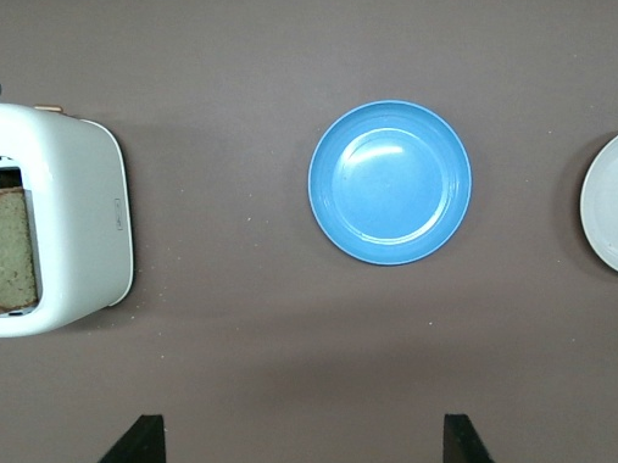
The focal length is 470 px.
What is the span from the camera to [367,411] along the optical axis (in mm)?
619

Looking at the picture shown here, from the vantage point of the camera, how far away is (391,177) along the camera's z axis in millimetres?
584

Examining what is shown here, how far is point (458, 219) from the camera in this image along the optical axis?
0.571 meters

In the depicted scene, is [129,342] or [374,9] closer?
[374,9]

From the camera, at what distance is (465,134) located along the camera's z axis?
0.586 meters

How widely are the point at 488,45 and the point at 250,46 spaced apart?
293 millimetres

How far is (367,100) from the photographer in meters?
0.588

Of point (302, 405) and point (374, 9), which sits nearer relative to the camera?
point (374, 9)

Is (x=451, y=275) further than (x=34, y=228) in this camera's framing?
Yes

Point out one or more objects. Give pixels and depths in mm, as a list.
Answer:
- white toaster (82,228): 488 mm
- blue plate (391,183): 585 mm

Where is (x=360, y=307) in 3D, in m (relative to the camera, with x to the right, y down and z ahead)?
(0.067, 0.099, 0.609)

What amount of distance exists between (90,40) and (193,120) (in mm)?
156

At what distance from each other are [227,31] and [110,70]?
0.500 feet

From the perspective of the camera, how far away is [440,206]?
58.2 centimetres

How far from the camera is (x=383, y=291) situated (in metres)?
0.606

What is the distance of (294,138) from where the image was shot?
59.6cm

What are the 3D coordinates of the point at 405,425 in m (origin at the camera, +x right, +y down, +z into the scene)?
(0.130, 0.261, 0.619)

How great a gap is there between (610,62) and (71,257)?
658 mm
